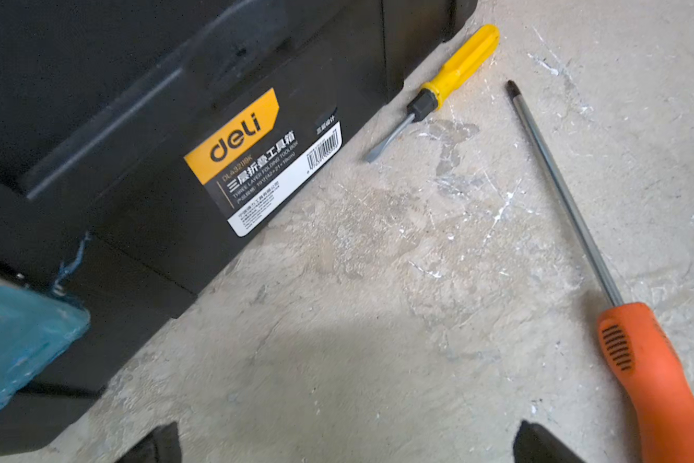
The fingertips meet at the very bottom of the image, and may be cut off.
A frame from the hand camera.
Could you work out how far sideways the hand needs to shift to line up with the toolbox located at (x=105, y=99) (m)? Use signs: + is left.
0.077
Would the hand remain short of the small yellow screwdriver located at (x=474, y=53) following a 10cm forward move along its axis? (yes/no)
yes
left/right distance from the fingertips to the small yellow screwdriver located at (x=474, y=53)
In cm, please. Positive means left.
-8.3
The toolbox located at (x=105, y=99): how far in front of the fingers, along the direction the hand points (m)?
0.056
